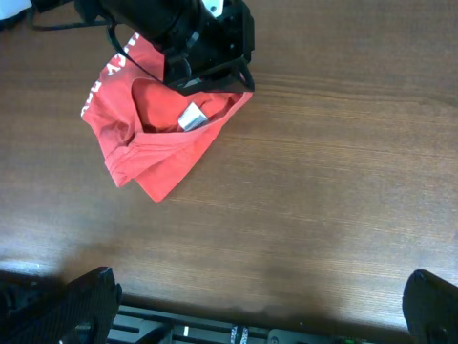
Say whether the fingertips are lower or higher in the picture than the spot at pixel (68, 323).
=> Higher
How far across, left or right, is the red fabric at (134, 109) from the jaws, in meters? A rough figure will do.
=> 0.18 m left
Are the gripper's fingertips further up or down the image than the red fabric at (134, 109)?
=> Down
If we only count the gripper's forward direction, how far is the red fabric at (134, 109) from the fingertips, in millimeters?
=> About 352 mm
